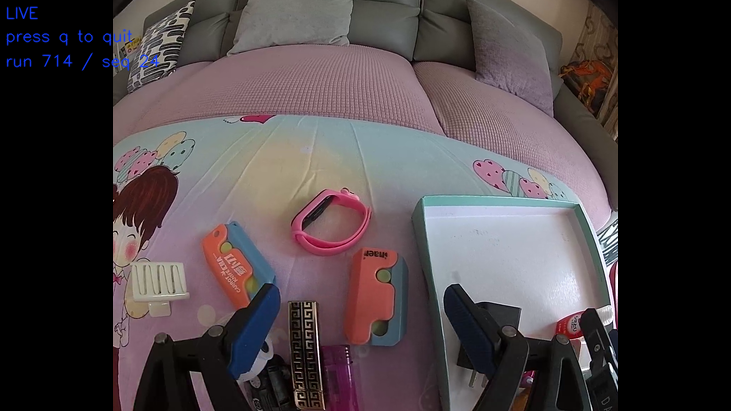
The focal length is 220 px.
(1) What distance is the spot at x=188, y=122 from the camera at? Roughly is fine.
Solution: 257 mm.
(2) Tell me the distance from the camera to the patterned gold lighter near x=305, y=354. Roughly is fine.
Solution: 112 mm.
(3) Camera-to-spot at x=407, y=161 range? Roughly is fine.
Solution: 240 mm.
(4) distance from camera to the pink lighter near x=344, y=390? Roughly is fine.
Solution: 104 mm.
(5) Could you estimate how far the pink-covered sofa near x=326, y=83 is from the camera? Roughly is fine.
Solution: 351 mm.
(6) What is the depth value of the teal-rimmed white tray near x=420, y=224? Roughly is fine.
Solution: 168 mm.
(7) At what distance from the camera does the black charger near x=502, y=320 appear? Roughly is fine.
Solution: 117 mm.
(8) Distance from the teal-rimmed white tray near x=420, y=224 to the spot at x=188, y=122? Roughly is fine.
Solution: 391 mm.
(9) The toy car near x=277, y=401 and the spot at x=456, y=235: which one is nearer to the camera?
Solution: The toy car near x=277, y=401.
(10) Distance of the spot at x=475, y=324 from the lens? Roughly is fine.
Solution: 68 mm.
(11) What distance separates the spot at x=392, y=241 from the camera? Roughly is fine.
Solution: 180 mm.
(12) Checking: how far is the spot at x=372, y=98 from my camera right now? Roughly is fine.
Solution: 340 mm.
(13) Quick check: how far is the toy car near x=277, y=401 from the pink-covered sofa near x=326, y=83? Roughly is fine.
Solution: 437 mm.
